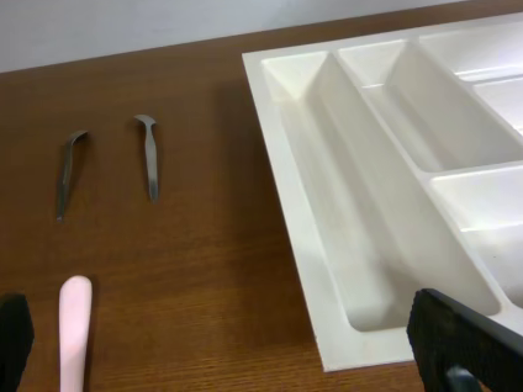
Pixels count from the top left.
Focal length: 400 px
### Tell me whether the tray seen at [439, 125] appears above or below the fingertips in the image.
above

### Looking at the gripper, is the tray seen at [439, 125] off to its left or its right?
right

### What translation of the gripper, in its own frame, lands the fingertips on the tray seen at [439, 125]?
right by 19 cm, down by 5 cm, forward by 27 cm

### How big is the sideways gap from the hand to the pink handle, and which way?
left by 10 cm

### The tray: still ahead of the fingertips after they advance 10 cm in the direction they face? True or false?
true

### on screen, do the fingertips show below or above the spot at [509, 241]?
below

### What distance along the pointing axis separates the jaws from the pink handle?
14 cm

